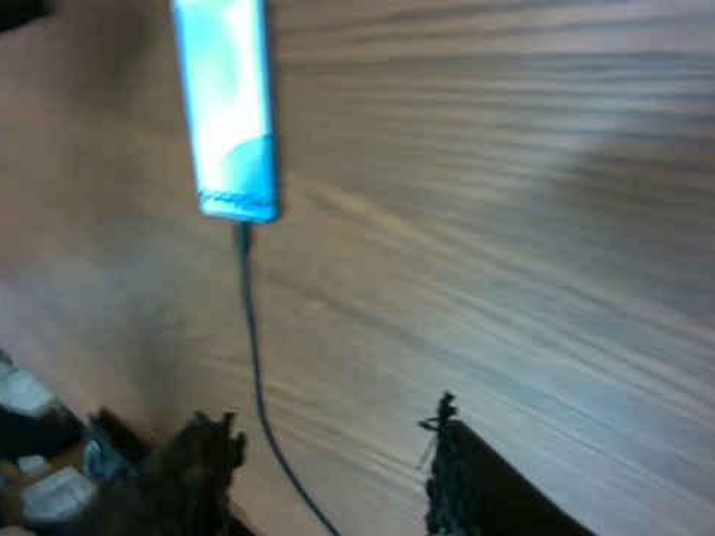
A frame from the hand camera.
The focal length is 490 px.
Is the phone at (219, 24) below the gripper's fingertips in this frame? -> no
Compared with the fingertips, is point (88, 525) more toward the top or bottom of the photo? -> bottom
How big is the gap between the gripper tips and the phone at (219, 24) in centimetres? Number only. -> 28.1
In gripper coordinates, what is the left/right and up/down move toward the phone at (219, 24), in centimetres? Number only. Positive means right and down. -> (-7.4, -8.3)
